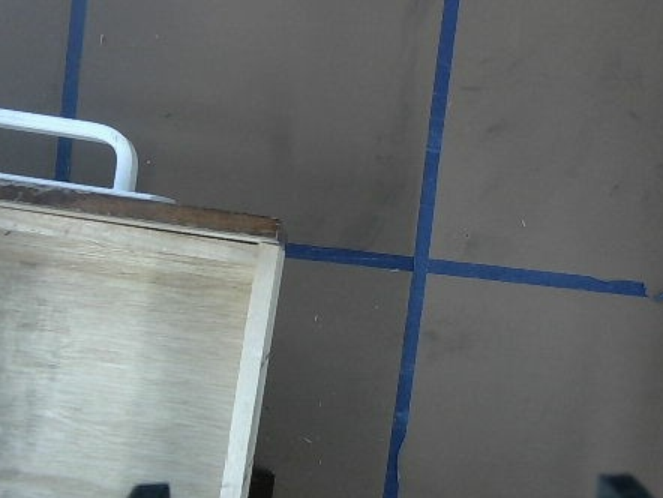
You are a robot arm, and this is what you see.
Query: What is the distance between the camera and the surface at <212, 371>? Measure in centimetres. Roughly is fine.
Result: 36
Query: So how far away from us is the surface at <432, 296> in this picture? Measure in centimetres. Roughly is fine.
Result: 47
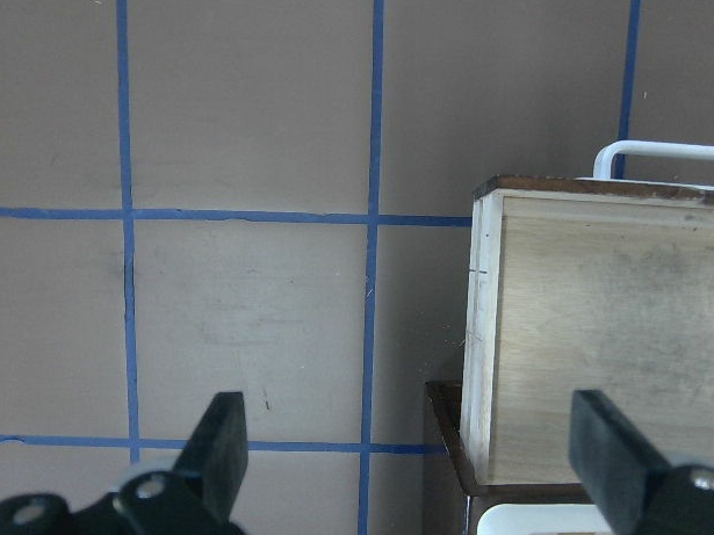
Query: What is the distance between the camera and the surface at <312, 45>? Measure in centimetres. Roughly is fine.
Result: 51
Query: So how far away from us is the surface at <526, 346> in this picture? Measure in centimetres. Roughly is fine.
Result: 42
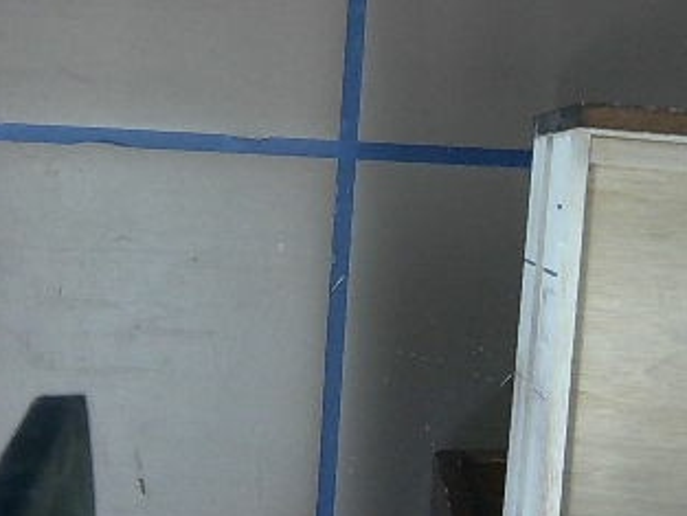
Query: What is the distance between the camera and the surface at <679, 36>? Measure in centimetres. Roughly is fine.
Result: 54
Query: So how far away from us is the surface at <663, 170> in this picture? Measure in centimetres. Roughly is fine.
Result: 44
